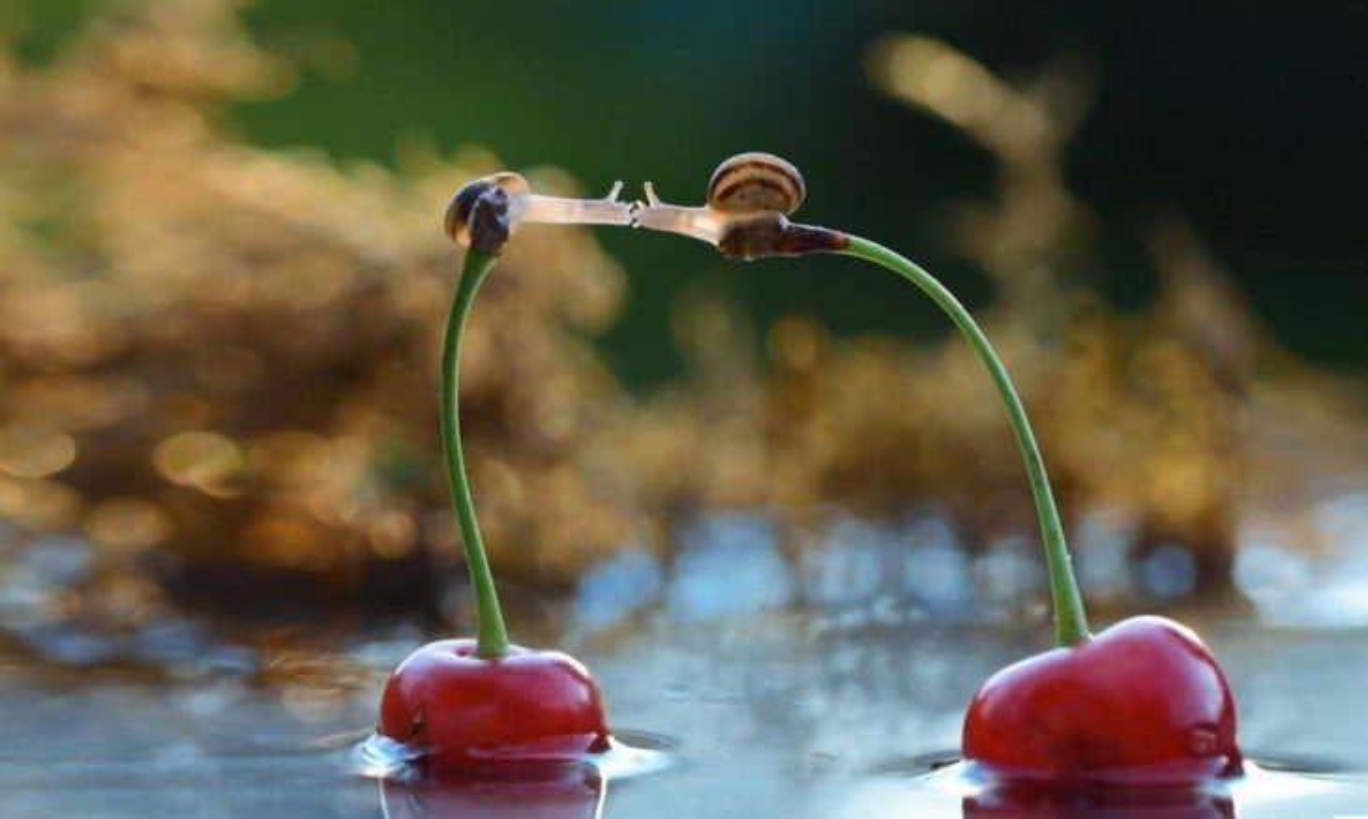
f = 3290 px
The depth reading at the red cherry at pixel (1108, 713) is 0.28m.
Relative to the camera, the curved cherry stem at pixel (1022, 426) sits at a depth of 0.29m.
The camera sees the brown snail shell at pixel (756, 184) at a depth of 0.27m.
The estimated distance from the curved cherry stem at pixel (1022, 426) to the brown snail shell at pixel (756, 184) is 0.04m.
